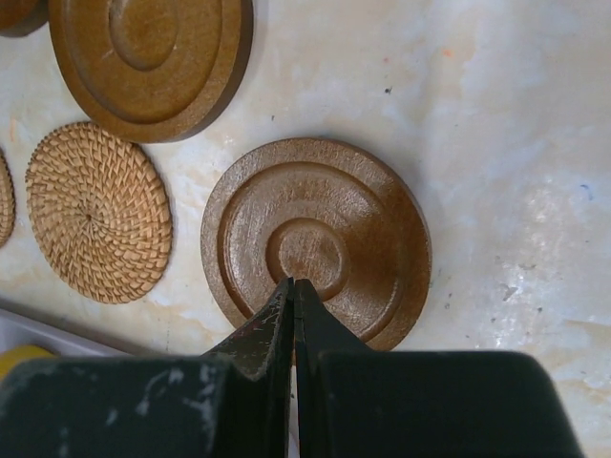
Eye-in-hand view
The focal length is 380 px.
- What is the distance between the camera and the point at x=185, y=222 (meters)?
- The point at x=185, y=222 sits 0.199 m from the camera.
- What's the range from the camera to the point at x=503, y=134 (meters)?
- The point at x=503, y=134 has a depth from the camera of 0.141 m.
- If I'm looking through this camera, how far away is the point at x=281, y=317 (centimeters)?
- The range from the camera to the point at x=281, y=317 is 9.8 cm.
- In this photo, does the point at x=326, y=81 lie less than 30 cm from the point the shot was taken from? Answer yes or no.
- Yes
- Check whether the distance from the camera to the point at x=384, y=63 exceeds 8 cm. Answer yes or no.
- Yes
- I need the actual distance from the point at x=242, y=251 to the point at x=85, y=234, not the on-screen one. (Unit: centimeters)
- The straight-line distance between the point at x=242, y=251 and the point at x=85, y=234 is 10.7 cm.
